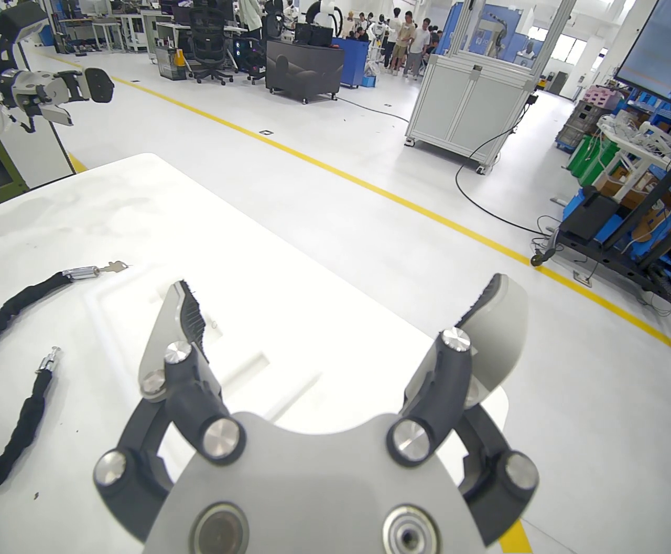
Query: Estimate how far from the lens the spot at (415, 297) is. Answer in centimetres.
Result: Approx. 128.2 cm
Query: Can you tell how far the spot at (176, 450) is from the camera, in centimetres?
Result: Approx. 23.9 cm
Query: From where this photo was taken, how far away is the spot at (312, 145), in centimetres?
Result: Approx. 249.4 cm
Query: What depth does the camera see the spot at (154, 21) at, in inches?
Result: Approx. 137.6 in
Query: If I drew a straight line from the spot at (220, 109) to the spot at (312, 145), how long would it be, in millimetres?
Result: Approx. 1288 mm
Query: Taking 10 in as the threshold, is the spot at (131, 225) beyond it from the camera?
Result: Yes
